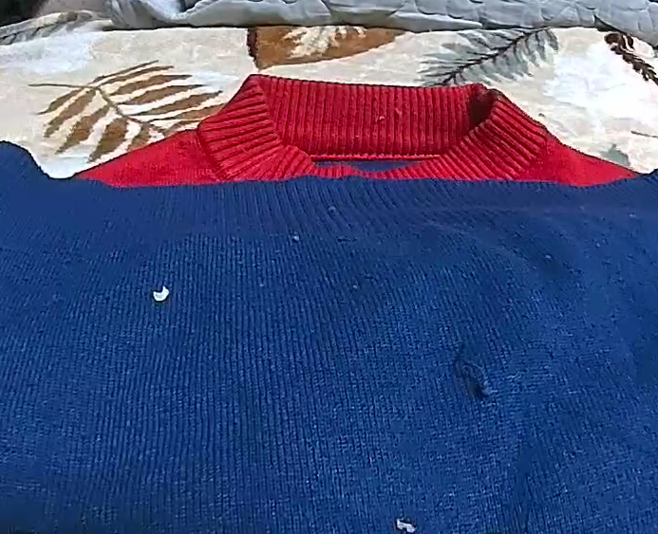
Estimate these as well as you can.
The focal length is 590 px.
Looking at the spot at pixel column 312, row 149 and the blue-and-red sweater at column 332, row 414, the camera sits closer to the blue-and-red sweater at column 332, row 414.
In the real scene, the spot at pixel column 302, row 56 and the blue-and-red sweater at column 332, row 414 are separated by 31.2 cm, point to point.
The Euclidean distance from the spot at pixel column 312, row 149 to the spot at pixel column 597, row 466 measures 17.8 cm.
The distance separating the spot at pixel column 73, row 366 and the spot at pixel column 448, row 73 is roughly 32.6 cm.
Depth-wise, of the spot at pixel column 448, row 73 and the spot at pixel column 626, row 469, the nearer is the spot at pixel column 626, row 469.
